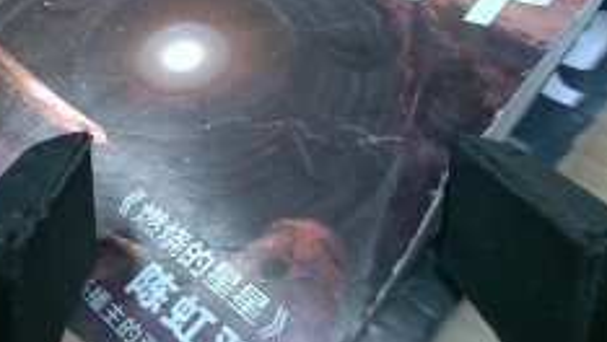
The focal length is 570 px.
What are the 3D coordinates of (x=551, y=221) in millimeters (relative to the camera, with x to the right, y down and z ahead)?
(29, 6, 73)

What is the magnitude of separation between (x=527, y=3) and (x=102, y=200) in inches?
4.07

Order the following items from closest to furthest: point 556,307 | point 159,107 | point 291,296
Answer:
point 556,307, point 291,296, point 159,107

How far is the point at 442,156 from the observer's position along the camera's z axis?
0.372ft

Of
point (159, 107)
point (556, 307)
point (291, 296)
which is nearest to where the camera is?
point (556, 307)

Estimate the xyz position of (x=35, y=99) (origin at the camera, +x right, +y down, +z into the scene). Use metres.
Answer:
(-0.060, -0.016, 0.118)

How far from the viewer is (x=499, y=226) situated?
0.08 metres

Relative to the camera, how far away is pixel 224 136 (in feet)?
0.38

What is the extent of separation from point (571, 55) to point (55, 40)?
12.0 cm

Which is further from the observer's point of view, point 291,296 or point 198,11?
point 198,11

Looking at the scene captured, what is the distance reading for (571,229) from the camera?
0.235 feet

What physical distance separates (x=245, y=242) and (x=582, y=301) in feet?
0.17

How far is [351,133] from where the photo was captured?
11.6 centimetres

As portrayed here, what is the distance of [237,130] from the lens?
11.6 cm

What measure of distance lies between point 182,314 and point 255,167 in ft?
0.10

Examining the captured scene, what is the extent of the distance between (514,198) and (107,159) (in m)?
0.07

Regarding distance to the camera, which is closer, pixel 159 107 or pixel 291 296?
pixel 291 296

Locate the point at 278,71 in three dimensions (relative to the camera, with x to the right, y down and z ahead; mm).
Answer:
(-6, -22, 124)

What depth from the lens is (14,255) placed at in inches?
2.26

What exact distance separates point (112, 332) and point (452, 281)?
0.192ft

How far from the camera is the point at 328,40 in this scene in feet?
0.43

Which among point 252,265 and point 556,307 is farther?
point 252,265

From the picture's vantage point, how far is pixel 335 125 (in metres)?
0.12
